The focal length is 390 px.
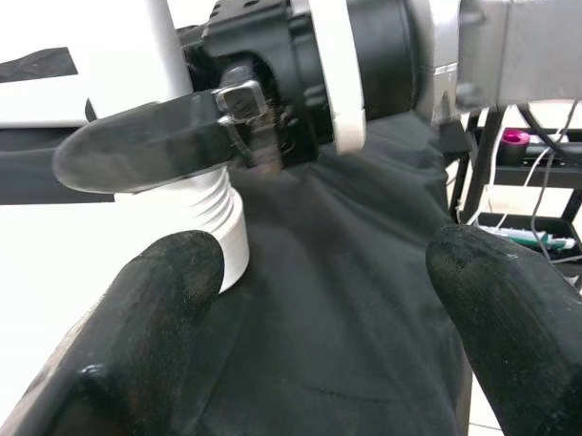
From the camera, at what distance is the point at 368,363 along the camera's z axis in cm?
15.0

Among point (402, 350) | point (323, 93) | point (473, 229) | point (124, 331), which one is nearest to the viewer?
point (124, 331)

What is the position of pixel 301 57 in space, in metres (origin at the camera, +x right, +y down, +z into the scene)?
(0.003, -0.047, 0.112)

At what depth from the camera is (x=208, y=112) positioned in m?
0.11

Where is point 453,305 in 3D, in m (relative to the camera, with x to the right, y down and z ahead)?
(0.037, 0.020, 0.088)

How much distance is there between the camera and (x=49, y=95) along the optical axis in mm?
341

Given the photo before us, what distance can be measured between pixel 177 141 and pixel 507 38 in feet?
0.32

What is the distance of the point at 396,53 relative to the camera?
11.2cm

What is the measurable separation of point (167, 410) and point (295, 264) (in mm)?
133

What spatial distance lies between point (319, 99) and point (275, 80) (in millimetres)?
15

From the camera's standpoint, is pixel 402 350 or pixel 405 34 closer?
pixel 405 34

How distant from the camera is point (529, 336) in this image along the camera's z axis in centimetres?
6.2

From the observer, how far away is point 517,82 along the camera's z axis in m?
0.11

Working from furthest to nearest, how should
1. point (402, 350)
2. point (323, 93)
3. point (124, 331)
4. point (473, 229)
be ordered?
1. point (402, 350)
2. point (323, 93)
3. point (473, 229)
4. point (124, 331)

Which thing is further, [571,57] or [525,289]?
[571,57]

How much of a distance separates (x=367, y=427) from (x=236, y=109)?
0.11 metres

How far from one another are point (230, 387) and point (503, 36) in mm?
146

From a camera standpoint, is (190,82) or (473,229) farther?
(190,82)

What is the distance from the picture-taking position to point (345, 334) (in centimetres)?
16.1

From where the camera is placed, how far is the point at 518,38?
104 mm

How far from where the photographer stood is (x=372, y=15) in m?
0.11

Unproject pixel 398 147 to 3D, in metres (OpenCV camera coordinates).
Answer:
(0.079, -0.052, 0.286)

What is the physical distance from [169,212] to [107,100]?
0.04 metres
